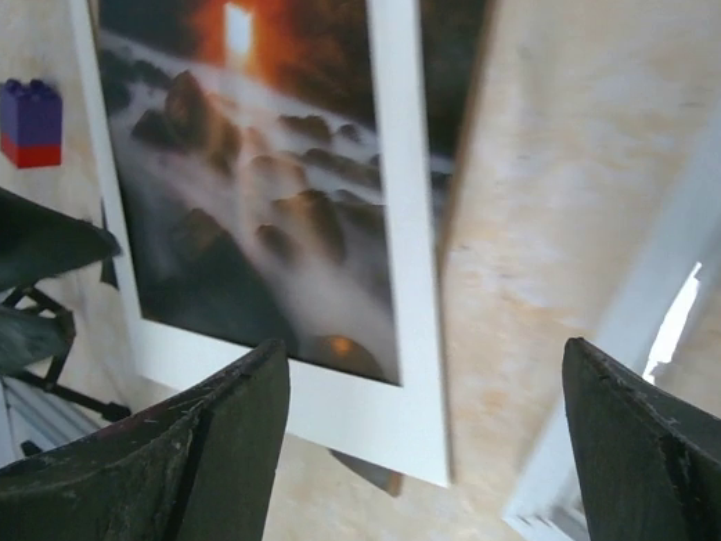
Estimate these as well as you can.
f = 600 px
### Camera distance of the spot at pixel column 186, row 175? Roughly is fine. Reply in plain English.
Relative to the camera, the spot at pixel column 186, row 175 sits at a depth of 39 cm.

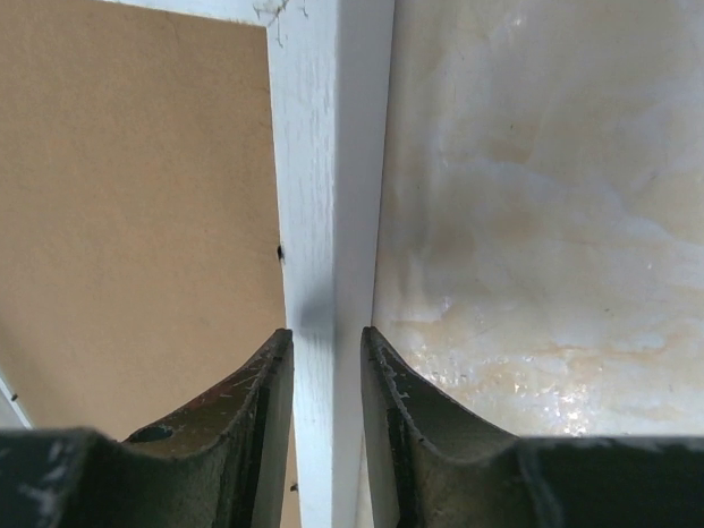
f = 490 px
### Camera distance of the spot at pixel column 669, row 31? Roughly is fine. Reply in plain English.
Relative to the camera, the spot at pixel column 669, row 31 sits at a depth of 9 cm.

